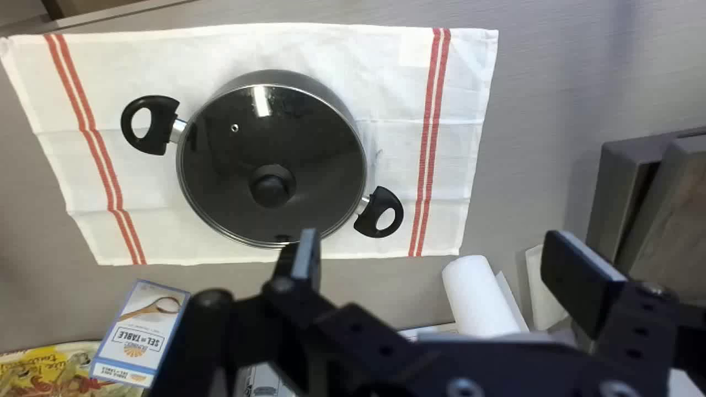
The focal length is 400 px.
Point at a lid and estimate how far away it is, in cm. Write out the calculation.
Position in the image: (271, 160)
Endpoints: (181, 185), (359, 143)
Span in the image = √((359 − 181)² + (185 − 143)²) = 183 px
True span ≈ 24.8 cm
Distance = focal length × true span ÷ span in the image = 400 × 24.8 ÷ 183 = 54.2 cm
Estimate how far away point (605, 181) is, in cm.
66.3
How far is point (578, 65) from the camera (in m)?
0.583
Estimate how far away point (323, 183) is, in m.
0.531
